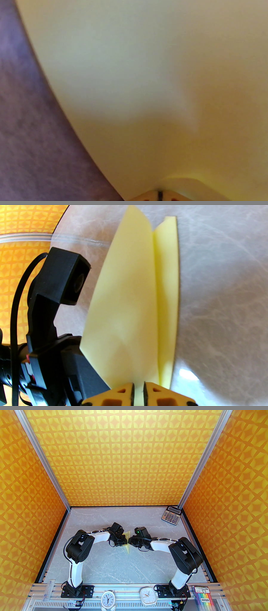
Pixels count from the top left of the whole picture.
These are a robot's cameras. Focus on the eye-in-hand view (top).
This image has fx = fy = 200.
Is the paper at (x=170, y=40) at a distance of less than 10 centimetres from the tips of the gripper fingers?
yes
